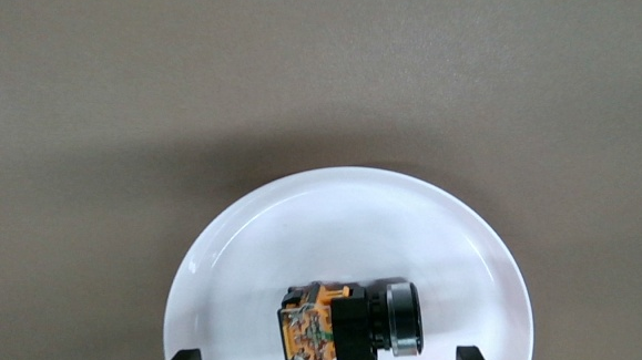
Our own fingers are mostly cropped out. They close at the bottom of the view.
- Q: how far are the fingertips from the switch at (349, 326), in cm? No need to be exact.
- 4 cm.
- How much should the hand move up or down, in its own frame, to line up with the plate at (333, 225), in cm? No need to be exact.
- Up 4 cm.
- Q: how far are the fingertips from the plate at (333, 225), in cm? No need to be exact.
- 7 cm.
